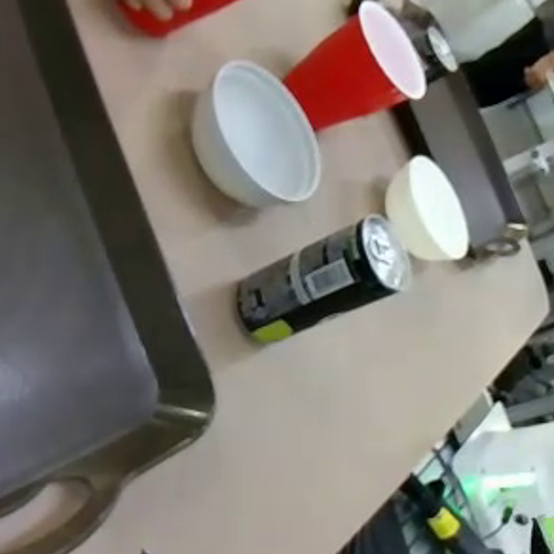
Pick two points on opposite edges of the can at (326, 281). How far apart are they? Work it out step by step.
True span: about 12.2 cm
Edges: (242, 322), (401, 245)
Span in the image = sqrt((401 - 242)^2 + (322 - 245)^2) = 177 px
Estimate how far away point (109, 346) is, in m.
0.394
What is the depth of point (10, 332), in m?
0.340
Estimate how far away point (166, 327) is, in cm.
40.4
